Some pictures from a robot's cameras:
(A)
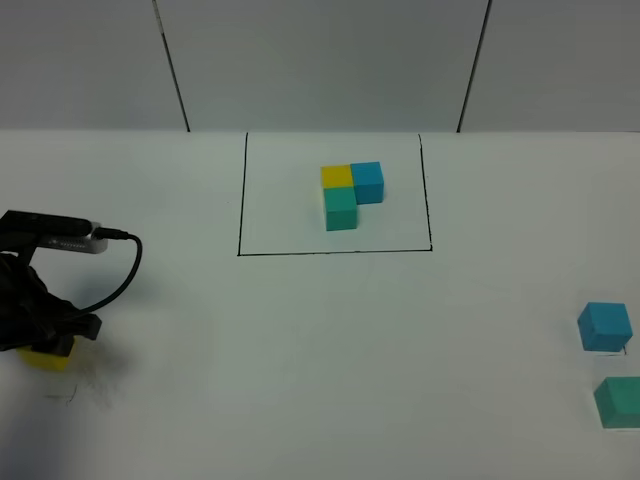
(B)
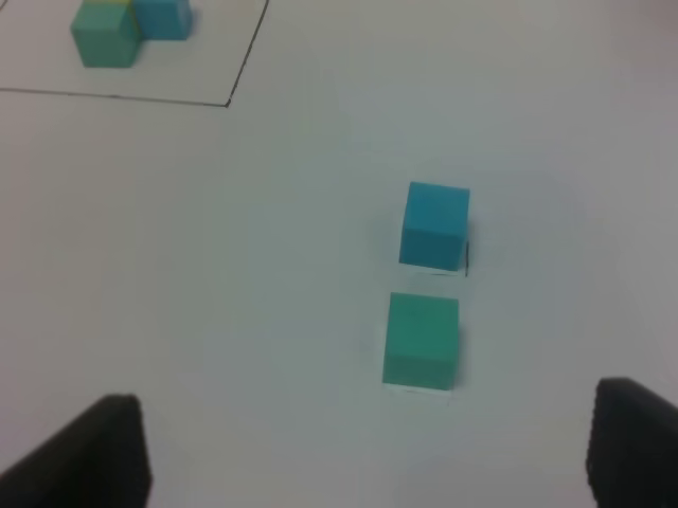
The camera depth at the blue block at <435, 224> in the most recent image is 0.412 m.
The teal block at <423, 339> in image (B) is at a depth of 0.361 m.
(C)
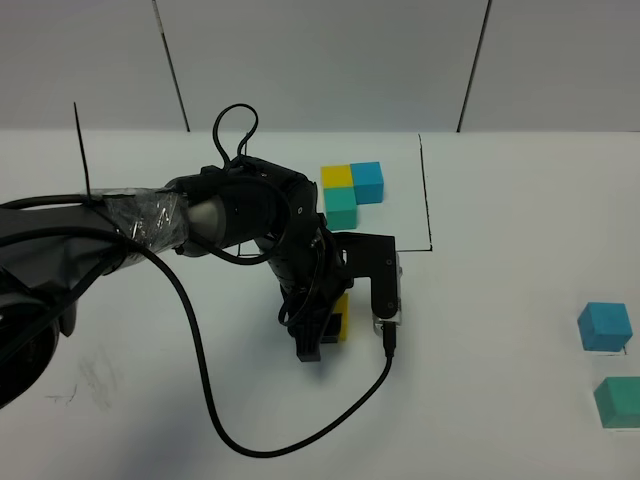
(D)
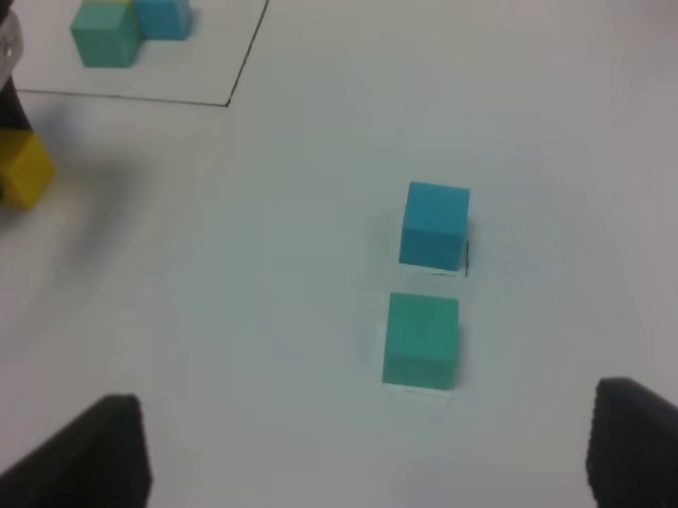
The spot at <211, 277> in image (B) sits 0.432 m from the camera.
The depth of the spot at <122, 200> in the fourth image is 0.474 m.
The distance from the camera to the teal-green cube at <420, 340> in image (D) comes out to 0.360 m.
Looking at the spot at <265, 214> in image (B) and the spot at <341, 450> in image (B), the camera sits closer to the spot at <341, 450> in image (B).
